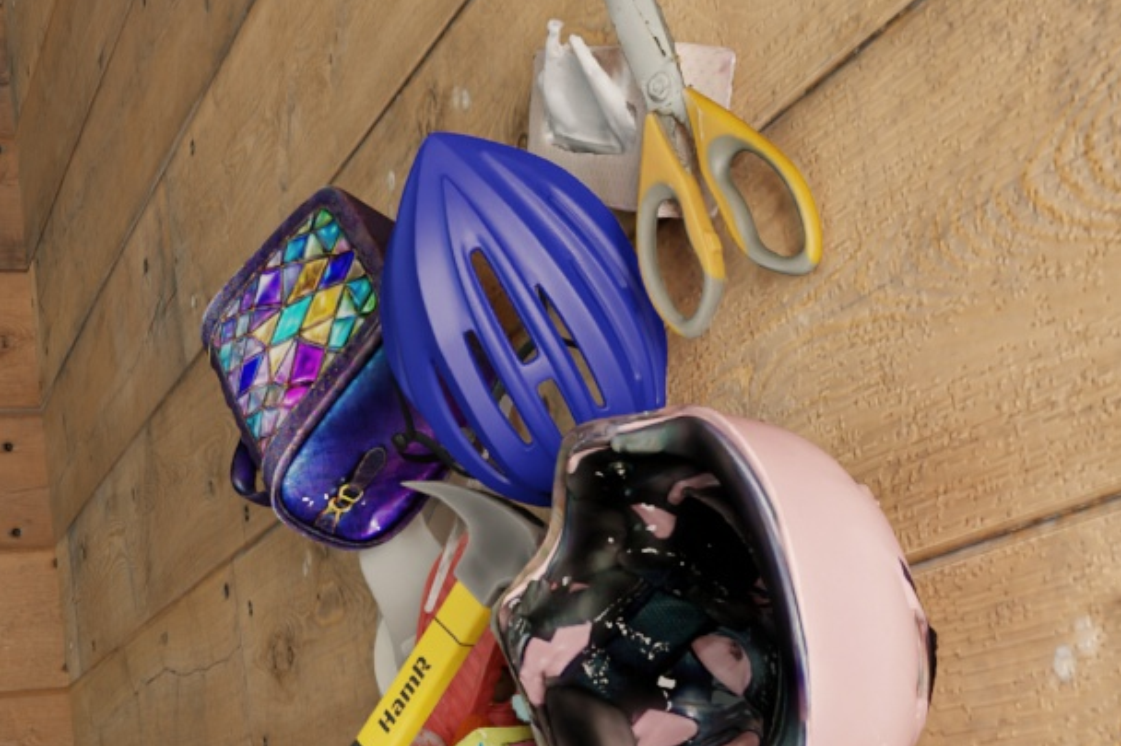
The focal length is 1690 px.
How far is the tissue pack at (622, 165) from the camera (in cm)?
97.2
